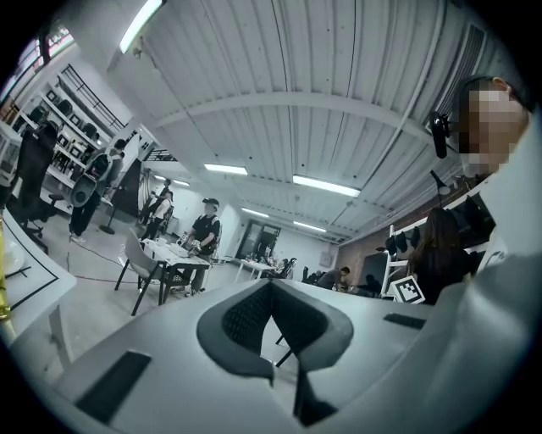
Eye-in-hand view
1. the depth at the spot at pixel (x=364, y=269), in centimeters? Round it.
about 232 cm
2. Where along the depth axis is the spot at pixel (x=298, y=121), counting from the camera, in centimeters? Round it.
about 162 cm
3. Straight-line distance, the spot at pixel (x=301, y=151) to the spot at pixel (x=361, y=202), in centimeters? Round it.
about 189 cm
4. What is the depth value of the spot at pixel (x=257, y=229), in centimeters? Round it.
about 518 cm
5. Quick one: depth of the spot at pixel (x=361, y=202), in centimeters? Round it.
about 269 cm
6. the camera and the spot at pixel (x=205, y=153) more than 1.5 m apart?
yes
